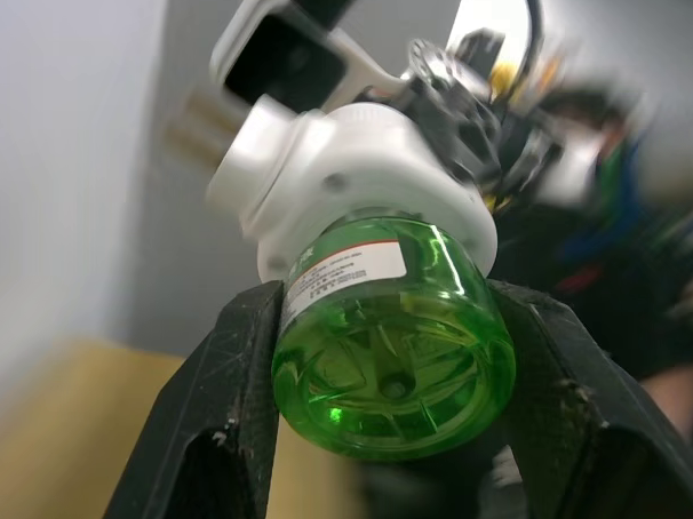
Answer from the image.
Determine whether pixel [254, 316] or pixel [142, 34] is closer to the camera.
Pixel [254, 316]

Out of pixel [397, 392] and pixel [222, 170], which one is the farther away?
Pixel [222, 170]

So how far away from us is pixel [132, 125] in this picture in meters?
Approximately 0.547 m

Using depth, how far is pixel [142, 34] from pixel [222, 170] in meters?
Approximately 0.526 m

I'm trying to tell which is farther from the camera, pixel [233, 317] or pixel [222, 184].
Pixel [222, 184]

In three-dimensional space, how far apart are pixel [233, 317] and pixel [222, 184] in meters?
Approximately 0.041 m

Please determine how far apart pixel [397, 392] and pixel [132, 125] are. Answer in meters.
Approximately 0.572 m

